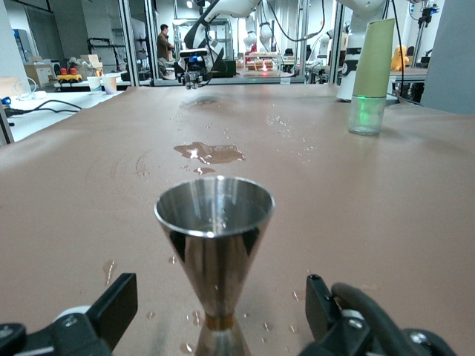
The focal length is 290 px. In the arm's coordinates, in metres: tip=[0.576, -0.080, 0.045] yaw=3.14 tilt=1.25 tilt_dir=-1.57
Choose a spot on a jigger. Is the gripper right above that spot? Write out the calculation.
Jigger: at (213, 218)
Where the gripper would land: (221, 289)
Gap right in the picture ≈ -0.001 m
Gap up in the picture ≈ -0.009 m (as if seen from straight overhead; perspective puts the point's pixel above the landing spot)
Picture right, in the arm's axes = (cos(yaw), sin(yaw)) = (cos(3.14), sin(3.14)) = (-1.000, 0.002)
Picture up, in the arm's axes = (-sin(yaw), cos(yaw)) = (-0.002, -1.000)
Move = gap right * picture right + gap up * picture up = -0.001 * (-1.000, 0.002) + (-0.009) * (-0.002, -1.000) = (0.001, 0.009) m
New position = tip + move = (0.576, -0.080) + (0.001, 0.009) = (0.577, -0.071) m
Length of the move = sqrt(0.001^2 + 0.009^2) = 0.009 m
Lined up (within 0.02 m)? 0.009 < 0.02, so yes
